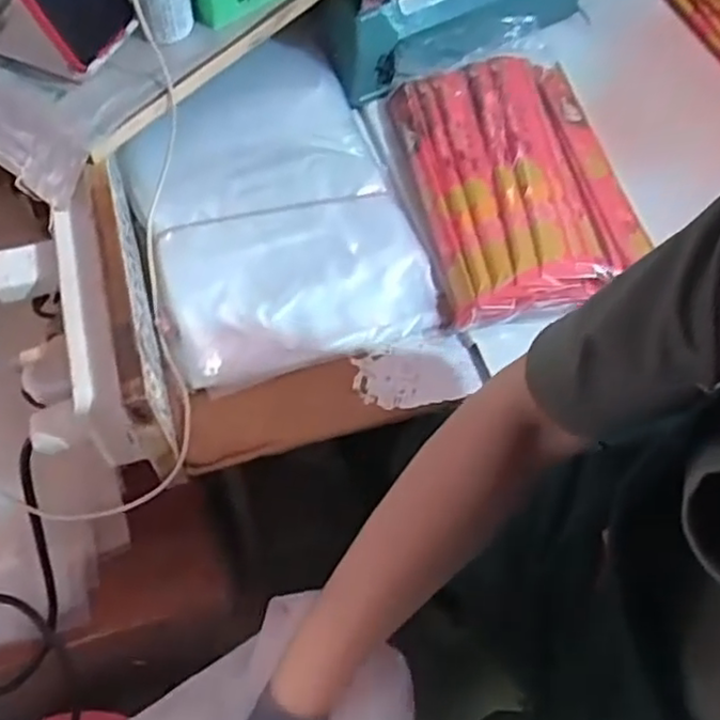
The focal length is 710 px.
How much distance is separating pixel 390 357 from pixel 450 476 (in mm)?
193

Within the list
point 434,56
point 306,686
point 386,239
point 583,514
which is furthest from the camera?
point 434,56

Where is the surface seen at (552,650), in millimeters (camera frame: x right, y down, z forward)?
(140, 210, 517)

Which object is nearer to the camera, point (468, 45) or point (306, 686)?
point (306, 686)

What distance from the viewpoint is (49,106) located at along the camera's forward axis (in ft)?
1.749

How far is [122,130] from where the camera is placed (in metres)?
0.528

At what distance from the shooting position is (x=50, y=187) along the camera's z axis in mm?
536

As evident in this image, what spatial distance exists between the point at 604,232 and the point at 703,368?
30.3 cm

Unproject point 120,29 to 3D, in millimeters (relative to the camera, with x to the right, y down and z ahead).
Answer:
(-192, -265, 573)

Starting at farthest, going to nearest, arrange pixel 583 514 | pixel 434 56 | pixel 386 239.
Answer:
pixel 434 56, pixel 386 239, pixel 583 514

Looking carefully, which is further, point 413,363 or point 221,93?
point 221,93

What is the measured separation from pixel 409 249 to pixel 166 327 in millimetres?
206

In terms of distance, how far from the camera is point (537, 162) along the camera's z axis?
23.81 inches

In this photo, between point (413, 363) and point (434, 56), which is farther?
point (434, 56)

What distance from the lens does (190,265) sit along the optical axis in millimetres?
572

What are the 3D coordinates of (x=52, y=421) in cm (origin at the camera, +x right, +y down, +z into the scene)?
(-21.8, 4.4, 50.7)

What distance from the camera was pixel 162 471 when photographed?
51.7 cm

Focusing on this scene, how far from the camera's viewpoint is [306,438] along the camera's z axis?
539 mm

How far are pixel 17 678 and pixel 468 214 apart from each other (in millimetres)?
534

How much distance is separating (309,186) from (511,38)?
273 millimetres

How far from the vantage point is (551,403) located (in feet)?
1.135

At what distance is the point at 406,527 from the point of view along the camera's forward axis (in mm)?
385

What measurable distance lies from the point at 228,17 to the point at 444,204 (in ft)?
0.768
